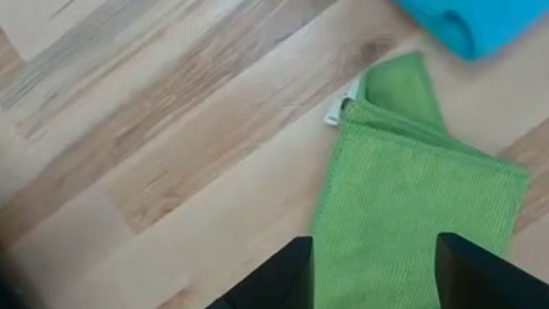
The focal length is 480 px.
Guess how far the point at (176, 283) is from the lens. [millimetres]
About 310 mm.
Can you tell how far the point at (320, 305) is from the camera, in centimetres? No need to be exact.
Somewhere near 28 cm.
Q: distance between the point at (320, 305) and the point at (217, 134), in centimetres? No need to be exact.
About 12 cm apart.
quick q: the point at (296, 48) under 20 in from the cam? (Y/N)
Y.
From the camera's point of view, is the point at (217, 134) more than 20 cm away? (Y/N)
Y.
